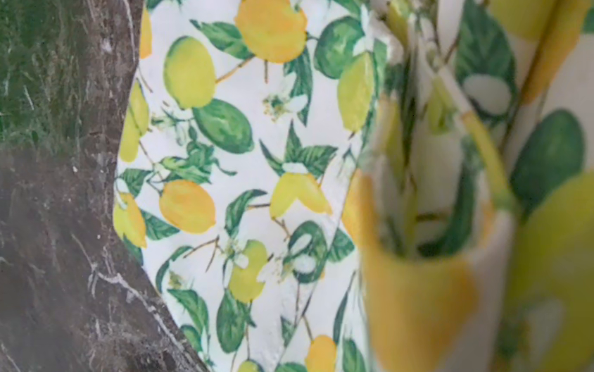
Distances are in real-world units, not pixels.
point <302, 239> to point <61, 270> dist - 15.2 inches.
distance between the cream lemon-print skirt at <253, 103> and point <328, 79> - 1.4 inches.
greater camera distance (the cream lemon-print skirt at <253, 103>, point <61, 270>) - Point <61, 270>.
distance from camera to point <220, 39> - 6.5 inches.
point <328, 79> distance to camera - 5.7 inches.
